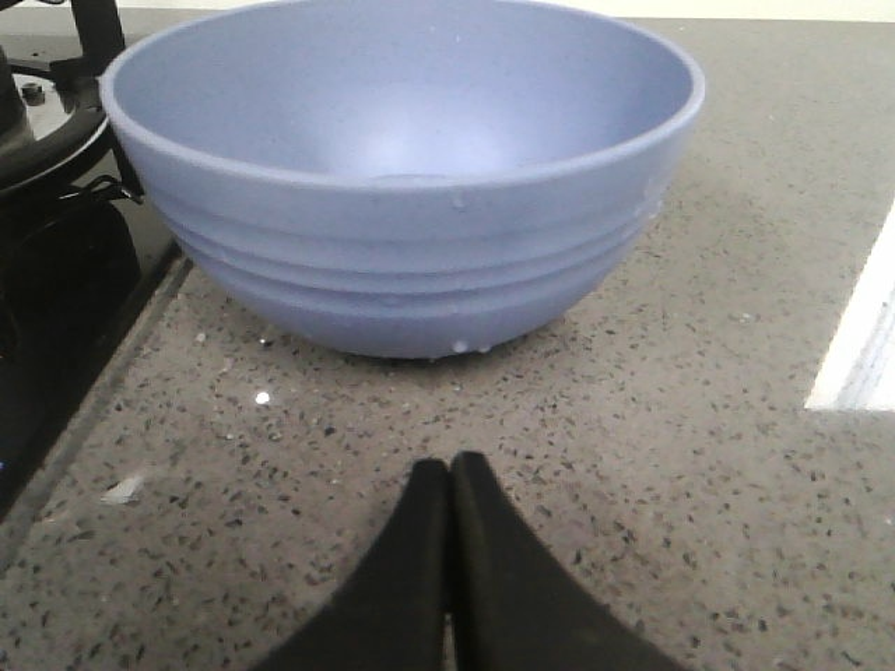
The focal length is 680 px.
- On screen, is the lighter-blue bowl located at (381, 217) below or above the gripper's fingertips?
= above
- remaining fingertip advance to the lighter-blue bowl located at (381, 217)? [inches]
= 0.9
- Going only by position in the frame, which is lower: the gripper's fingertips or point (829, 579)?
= point (829, 579)
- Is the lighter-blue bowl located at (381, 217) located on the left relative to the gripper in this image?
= yes
